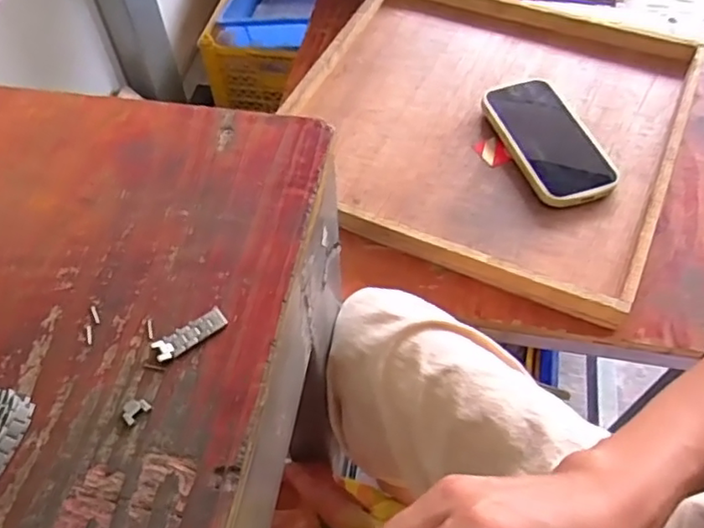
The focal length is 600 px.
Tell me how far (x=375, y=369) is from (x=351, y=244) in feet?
0.54

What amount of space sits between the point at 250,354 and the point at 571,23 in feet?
2.12

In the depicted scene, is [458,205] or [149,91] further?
[149,91]

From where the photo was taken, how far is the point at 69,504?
0.26 m

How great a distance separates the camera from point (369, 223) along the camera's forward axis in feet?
1.93

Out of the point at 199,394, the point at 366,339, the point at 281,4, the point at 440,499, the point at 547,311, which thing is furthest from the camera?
the point at 281,4

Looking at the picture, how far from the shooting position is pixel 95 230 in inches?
13.46

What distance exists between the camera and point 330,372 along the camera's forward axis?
50.6cm

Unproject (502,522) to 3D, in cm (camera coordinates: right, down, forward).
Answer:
(5.9, 10.2, 23.6)

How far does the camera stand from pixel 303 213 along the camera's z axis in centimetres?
34.8

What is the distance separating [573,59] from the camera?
74.6 cm

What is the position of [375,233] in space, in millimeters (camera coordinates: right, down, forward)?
(22, -29, 595)

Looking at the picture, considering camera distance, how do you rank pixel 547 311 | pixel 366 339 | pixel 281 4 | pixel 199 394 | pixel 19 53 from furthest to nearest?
pixel 281 4
pixel 19 53
pixel 547 311
pixel 366 339
pixel 199 394

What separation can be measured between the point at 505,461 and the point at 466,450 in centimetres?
2.8

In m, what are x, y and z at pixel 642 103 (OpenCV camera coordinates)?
(0.321, -0.177, 0.696)

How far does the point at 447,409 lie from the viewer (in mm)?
450

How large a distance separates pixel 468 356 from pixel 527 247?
16.1 centimetres

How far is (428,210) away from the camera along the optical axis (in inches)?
24.17

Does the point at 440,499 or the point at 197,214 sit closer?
the point at 440,499

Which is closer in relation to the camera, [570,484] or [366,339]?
[570,484]

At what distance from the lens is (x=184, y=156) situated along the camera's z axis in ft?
1.23

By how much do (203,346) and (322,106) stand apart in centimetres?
45.5

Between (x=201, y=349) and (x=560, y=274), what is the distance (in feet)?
1.26
